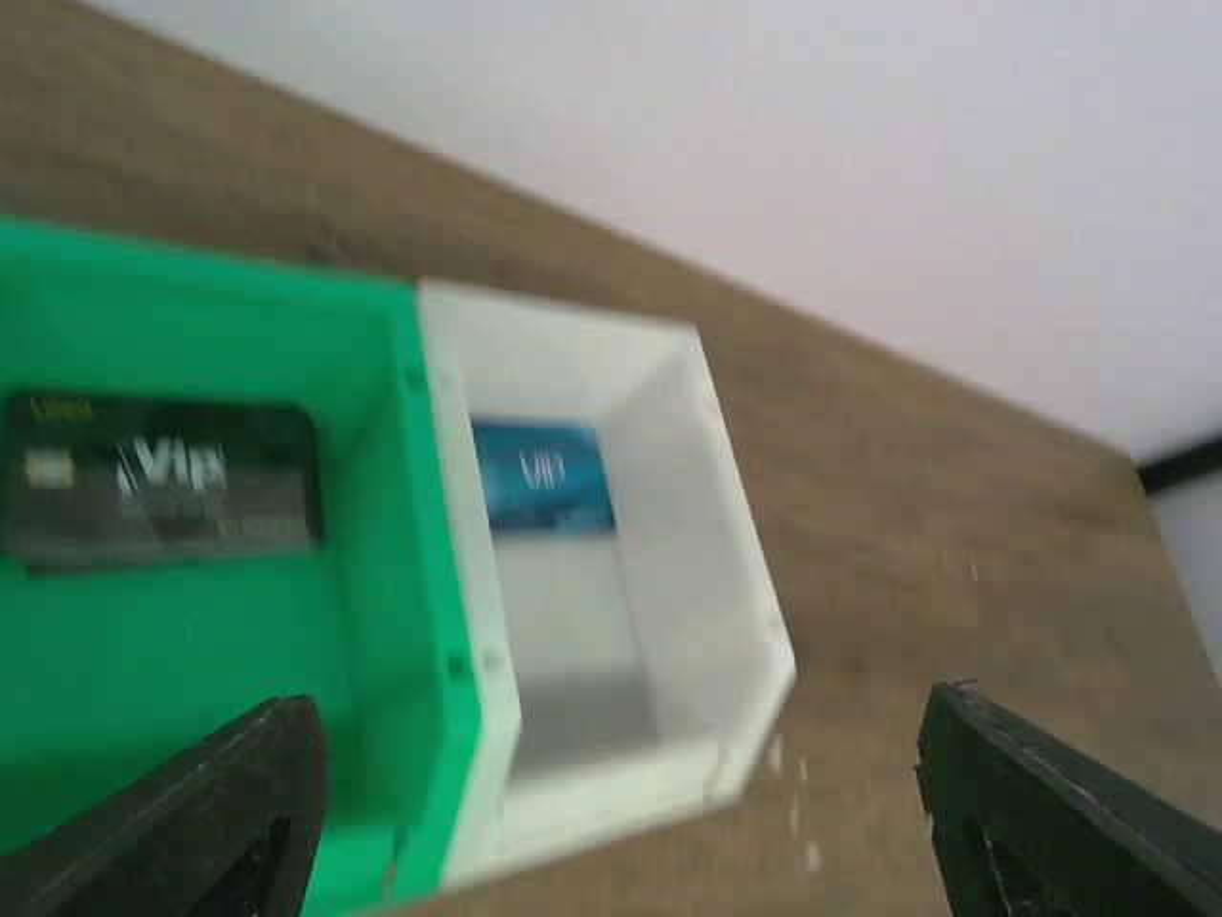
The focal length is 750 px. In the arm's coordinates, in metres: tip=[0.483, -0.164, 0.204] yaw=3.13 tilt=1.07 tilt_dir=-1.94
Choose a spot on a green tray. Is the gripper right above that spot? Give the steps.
Green tray: at (128, 663)
Spot straight below the gripper: (336, 825)
Offset right in the picture ≈ -0.061 m
Offset up in the picture ≈ 0.044 m
Picture right, in the arm's axes = (cos(yaw), sin(yaw)) = (cos(3.13), sin(3.13)) = (-1.000, 0.012)
Picture up, in the arm's axes = (-sin(yaw), cos(yaw)) = (-0.012, -1.000)
Move = offset right × picture right + offset up × picture up = -0.061 × (-1.000, 0.012) + 0.044 × (-0.012, -1.000) = (0.060, -0.045) m
New position = tip + move = (0.483, -0.164) + (0.060, -0.045) = (0.543, -0.209) m
Length of the move = √(0.060² + (-0.045)²) = 0.075 m
Lined up (within 0.02 m)? 0.075 ≥ 0.02, so no
